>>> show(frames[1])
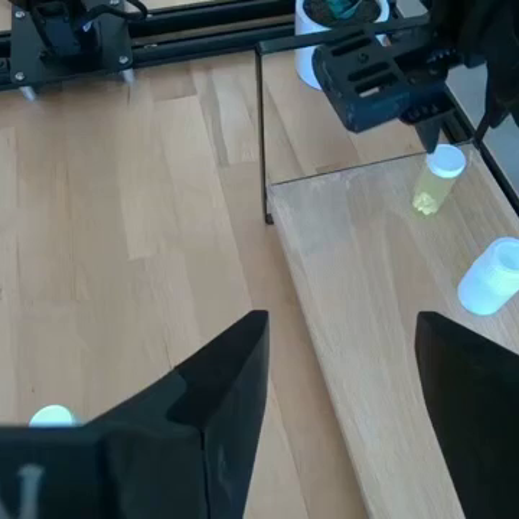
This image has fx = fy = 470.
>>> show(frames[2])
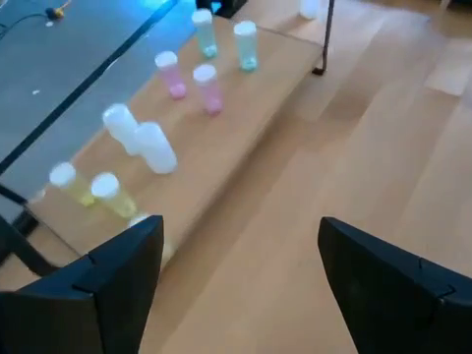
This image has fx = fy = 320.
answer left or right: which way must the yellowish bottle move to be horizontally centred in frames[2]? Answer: Right.
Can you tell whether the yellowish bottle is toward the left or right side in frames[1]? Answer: Right.
